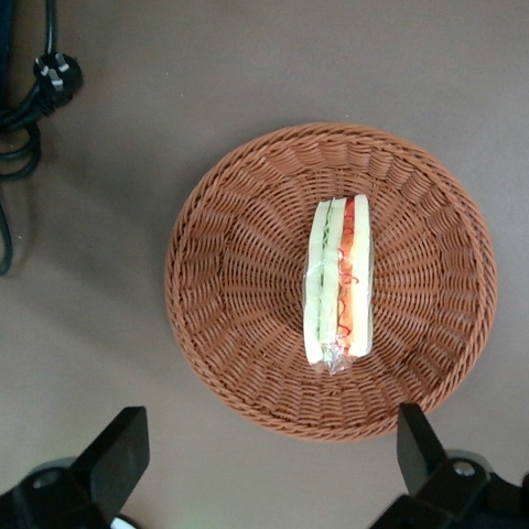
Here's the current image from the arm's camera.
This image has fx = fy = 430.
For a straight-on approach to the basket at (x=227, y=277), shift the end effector 8.7 centimetres to the left and 0.2 centimetres up.
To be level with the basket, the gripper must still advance 26.7 centimetres.
